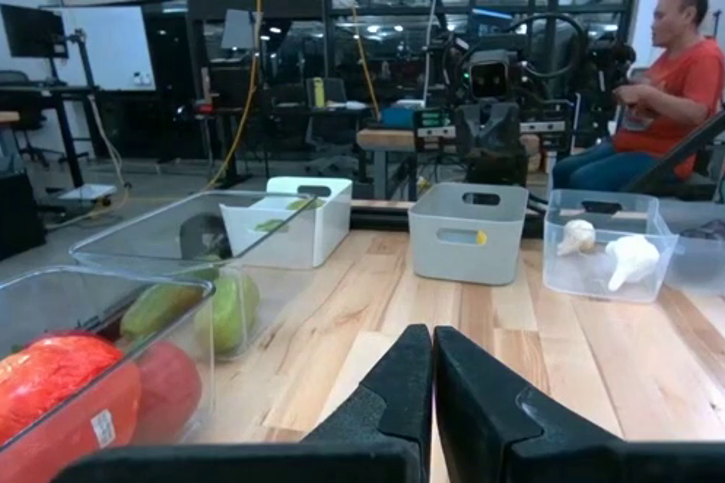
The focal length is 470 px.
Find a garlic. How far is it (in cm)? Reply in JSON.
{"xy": [636, 254], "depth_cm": 50.4}
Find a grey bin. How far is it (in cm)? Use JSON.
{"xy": [445, 223], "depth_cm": 54.0}
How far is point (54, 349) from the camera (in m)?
0.241
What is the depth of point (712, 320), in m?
0.487
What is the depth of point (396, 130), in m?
2.116
